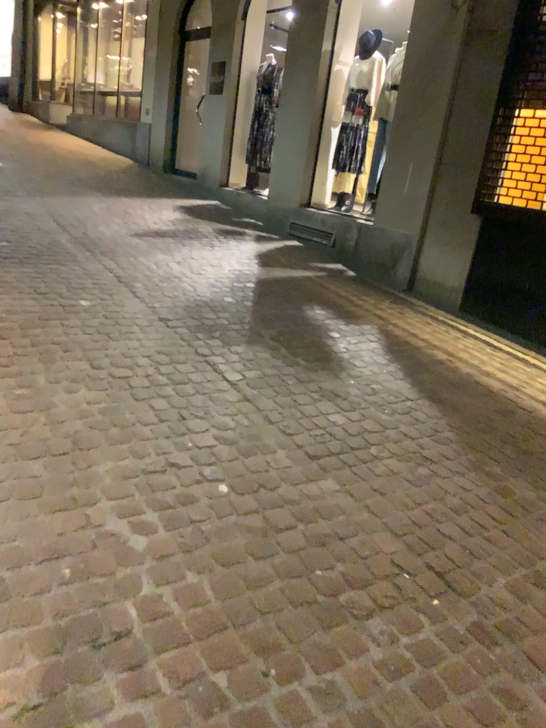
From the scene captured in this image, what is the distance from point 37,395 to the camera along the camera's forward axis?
8.59 feet

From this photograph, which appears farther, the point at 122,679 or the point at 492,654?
the point at 492,654

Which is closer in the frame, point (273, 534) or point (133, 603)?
point (133, 603)

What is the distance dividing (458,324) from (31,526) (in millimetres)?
3876

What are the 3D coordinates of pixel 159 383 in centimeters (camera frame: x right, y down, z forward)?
(-54, 13, 294)

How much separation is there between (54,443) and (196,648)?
3.46 feet

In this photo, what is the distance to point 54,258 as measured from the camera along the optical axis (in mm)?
4484

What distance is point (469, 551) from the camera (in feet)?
7.18

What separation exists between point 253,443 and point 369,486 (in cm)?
52

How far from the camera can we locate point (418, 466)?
268cm

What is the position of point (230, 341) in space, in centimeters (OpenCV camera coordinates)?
(-25, -9, 365)

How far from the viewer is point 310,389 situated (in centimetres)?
323

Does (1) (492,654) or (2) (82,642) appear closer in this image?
(2) (82,642)

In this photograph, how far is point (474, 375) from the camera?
387 centimetres

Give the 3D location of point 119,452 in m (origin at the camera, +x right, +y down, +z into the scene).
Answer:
(-0.59, 0.37, 2.34)

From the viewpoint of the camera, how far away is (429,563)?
209 centimetres

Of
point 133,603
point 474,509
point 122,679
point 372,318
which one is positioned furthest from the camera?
point 372,318

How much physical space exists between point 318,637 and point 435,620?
400mm

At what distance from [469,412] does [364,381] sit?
596mm

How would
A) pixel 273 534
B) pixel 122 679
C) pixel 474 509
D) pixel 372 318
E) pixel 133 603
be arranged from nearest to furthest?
pixel 122 679
pixel 133 603
pixel 273 534
pixel 474 509
pixel 372 318

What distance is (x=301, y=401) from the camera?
3080mm

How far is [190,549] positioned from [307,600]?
1.30ft

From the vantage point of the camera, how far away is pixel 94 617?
1611 mm
